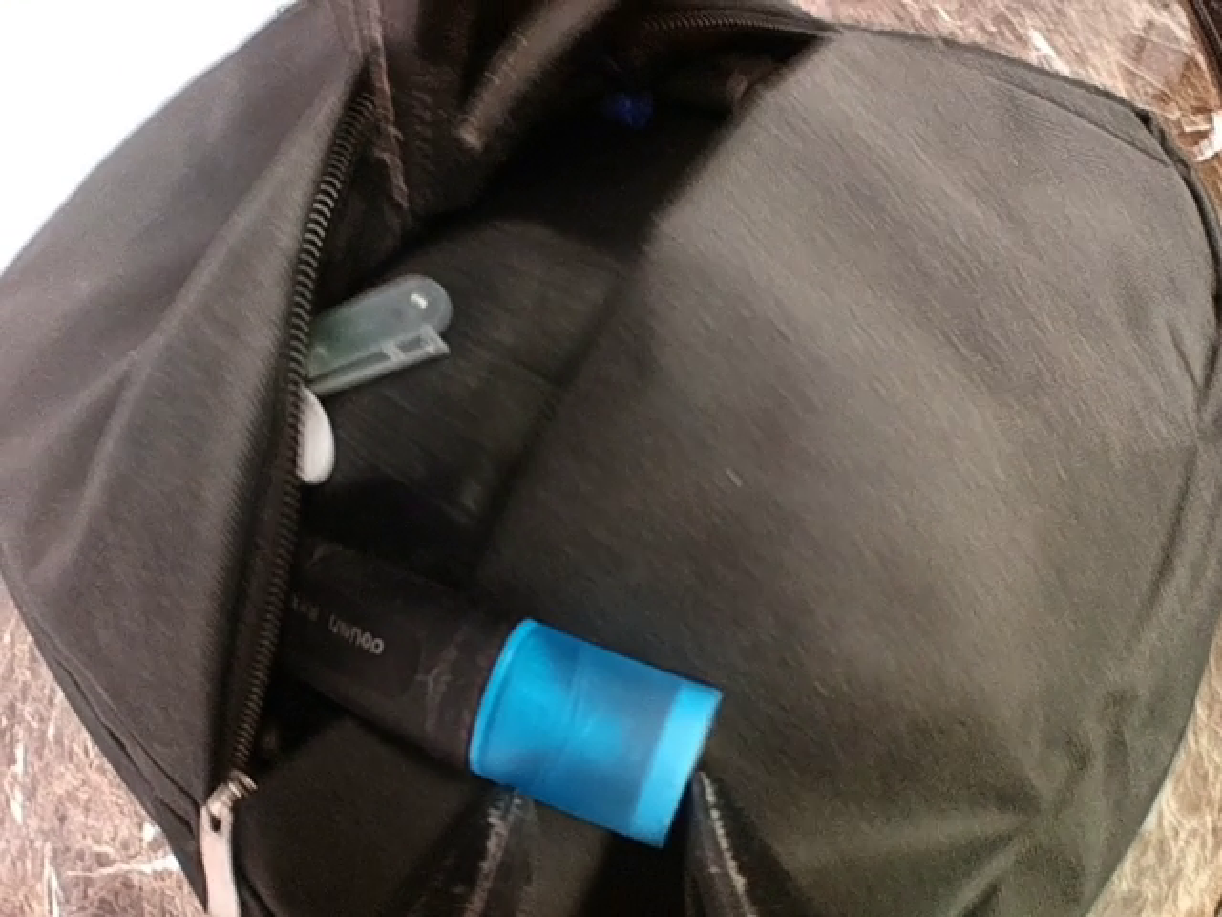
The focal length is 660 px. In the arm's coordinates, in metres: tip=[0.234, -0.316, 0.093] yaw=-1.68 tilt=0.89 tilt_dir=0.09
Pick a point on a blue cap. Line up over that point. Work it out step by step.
Blue cap: pixel (594, 730)
Going straight down, the gripper lands at: (610, 808)
Gap right in the picture ≈ 0.005 m (as if seen from straight overhead; perspective puts the point's pixel left of the landing spot)
Gap up in the picture ≈ 0.012 m
Picture right, in the arm's axes = (cos(yaw), sin(yaw)) = (cos(-1.68), sin(-1.68)) = (-0.109, -0.994)
Picture up, in the arm's axes = (-sin(yaw), cos(yaw)) = (0.994, -0.109)
Move = gap right × picture right + gap up × picture up = 0.005 × (-0.109, -0.994) + 0.012 × (0.994, -0.109) = (0.011, -0.006) m
New position = tip + move = (0.234, -0.316) + (0.011, -0.006) = (0.245, -0.322) m
Distance to move = √(0.011² + (-0.006)²) = 0.013 m
Lined up to begin with (within 0.02 m)? 0.013 < 0.02, so yes
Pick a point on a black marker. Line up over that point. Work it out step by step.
Black marker: pixel (392, 652)
Going straight down, the gripper lands at: (610, 808)
Gap right in the picture ≈ -0.027 m
Gap up in the picture ≈ 0.022 m
Picture right, in the arm's axes = (cos(yaw), sin(yaw)) = (cos(-1.68), sin(-1.68)) = (-0.109, -0.994)
Picture up, in the arm's axes = (-sin(yaw), cos(yaw)) = (0.994, -0.109)
Move = gap right × picture right + gap up × picture up = -0.027 × (-0.109, -0.994) + 0.022 × (0.994, -0.109) = (0.025, 0.024) m
New position = tip + move = (0.234, -0.316) + (0.025, 0.024) = (0.259, -0.292) m
Distance to move = √(0.025² + 0.024²) = 0.035 m
Lined up to begin with (within 0.02 m)? 0.035 ≥ 0.02, so no
